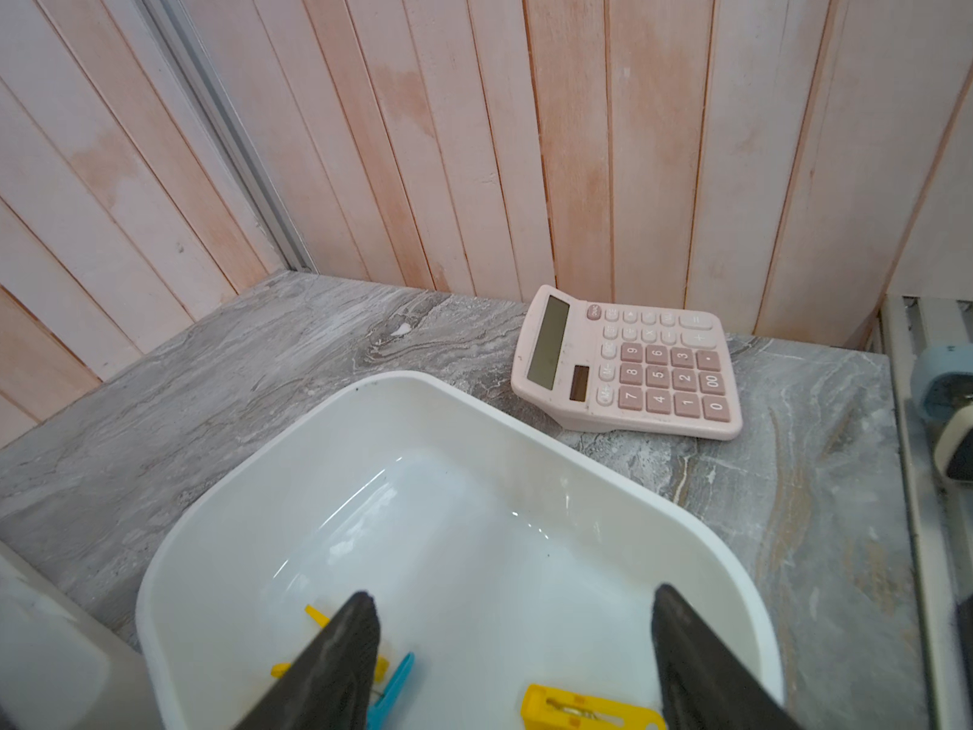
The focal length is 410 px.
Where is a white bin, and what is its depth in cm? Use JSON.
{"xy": [446, 406], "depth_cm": 23.6}
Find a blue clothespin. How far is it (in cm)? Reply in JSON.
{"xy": [391, 691], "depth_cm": 18.1}
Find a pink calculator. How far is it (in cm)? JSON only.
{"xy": [629, 363], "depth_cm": 28.2}
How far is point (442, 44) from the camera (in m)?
0.363
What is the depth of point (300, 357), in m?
0.413
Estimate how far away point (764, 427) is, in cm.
25.3
